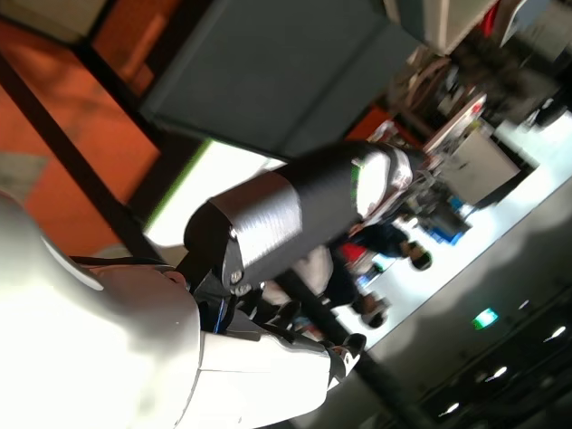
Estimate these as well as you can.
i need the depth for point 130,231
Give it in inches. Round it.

17 in

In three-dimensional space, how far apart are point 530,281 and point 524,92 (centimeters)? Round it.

325 cm

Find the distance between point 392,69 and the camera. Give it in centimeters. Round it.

65 cm

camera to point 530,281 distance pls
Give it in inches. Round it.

178 in

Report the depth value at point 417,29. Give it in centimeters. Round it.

44 cm

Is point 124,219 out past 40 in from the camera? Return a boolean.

false

